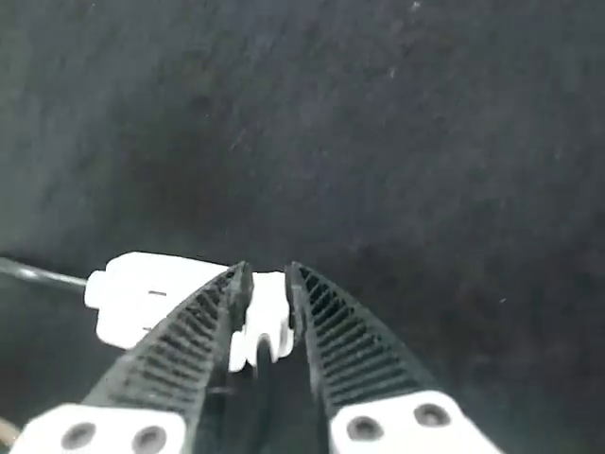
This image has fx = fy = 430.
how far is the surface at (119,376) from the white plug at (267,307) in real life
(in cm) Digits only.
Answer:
5.0
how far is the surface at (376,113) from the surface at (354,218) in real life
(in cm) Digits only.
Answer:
3.6
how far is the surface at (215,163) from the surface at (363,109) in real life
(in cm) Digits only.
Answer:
5.4
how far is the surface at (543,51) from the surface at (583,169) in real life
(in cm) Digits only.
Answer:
4.0
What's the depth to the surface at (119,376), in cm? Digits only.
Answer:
8.6
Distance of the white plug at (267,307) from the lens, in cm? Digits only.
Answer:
12.9
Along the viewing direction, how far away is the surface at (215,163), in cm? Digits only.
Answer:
14.7
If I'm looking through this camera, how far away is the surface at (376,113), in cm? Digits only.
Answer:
14.2
